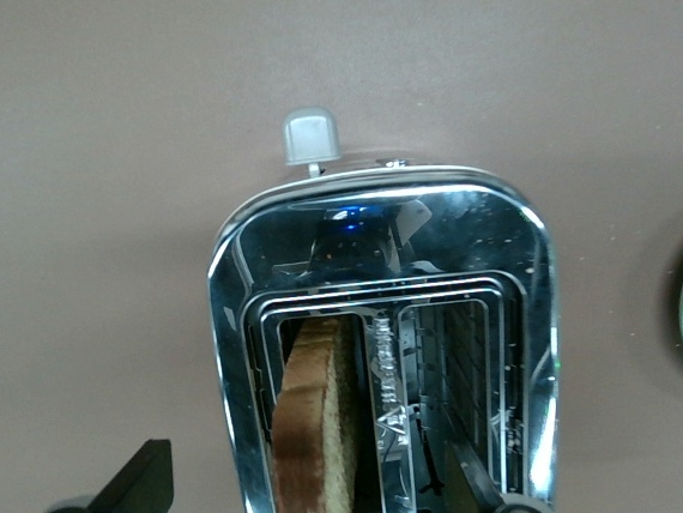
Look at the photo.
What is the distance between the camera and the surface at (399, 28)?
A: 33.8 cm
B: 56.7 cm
A
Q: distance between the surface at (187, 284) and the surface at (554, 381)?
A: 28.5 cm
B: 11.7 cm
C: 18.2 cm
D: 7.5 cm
A
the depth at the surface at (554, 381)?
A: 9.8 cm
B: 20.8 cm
B
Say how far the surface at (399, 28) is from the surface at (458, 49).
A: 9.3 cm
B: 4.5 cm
B
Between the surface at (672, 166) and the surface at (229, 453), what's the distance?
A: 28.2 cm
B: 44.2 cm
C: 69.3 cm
B
